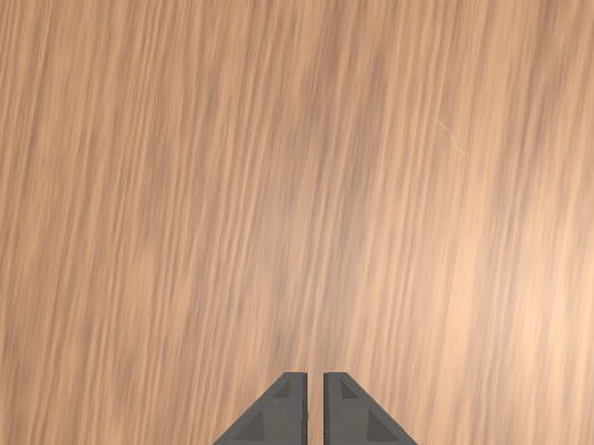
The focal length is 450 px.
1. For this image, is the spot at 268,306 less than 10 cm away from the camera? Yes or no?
no
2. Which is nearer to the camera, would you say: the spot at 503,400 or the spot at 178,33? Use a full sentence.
Out of the spot at 503,400 and the spot at 178,33, closest to the camera is the spot at 503,400.
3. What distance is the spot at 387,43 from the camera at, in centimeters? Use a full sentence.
The distance between the camera and the spot at 387,43 comes out to 13.8 cm.
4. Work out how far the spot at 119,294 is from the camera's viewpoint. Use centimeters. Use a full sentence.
The estimated depth of the spot at 119,294 from the camera is 15.1 cm.
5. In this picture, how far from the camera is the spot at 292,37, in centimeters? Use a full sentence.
The z-distance from the camera to the spot at 292,37 is 14.3 cm.
